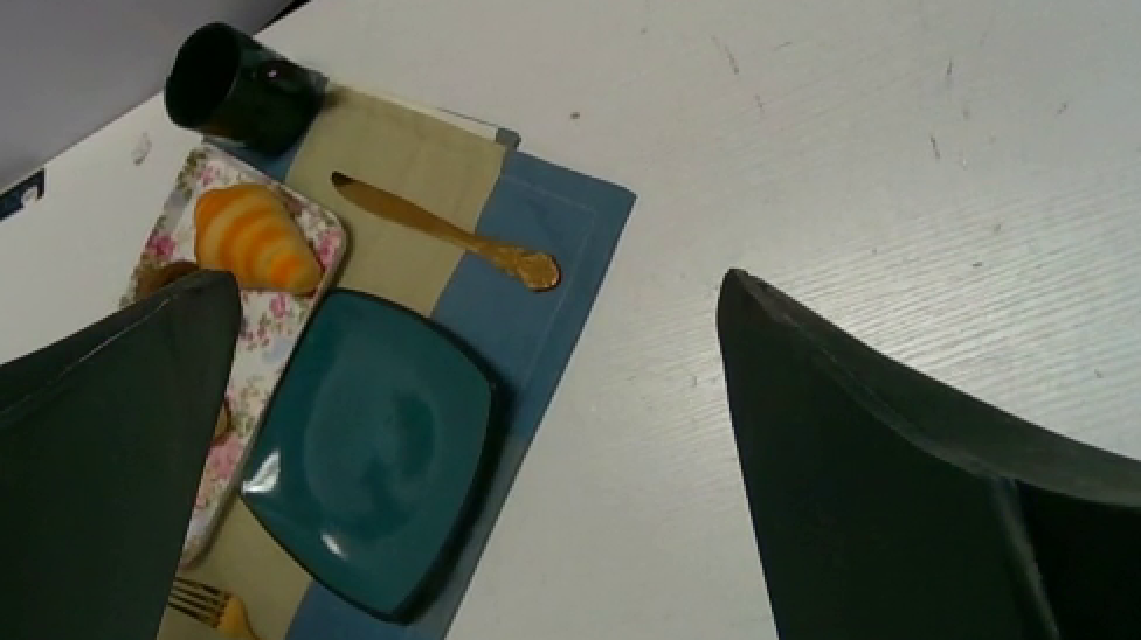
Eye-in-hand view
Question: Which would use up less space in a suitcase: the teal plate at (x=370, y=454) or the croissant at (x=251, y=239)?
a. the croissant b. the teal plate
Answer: a

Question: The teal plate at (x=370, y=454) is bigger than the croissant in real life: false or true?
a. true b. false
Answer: a

